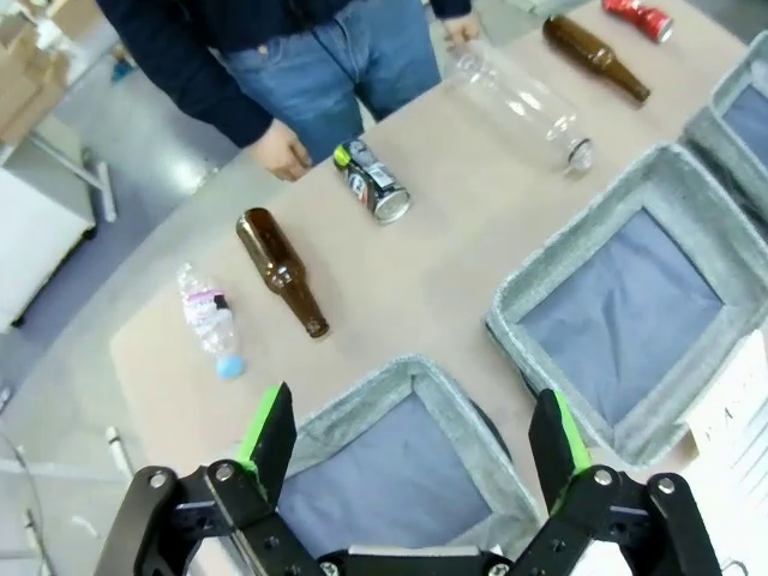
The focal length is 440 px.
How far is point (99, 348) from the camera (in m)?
1.792
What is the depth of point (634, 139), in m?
0.501
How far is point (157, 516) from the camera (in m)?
0.080
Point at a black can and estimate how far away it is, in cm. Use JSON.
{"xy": [372, 183], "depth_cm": 51.5}
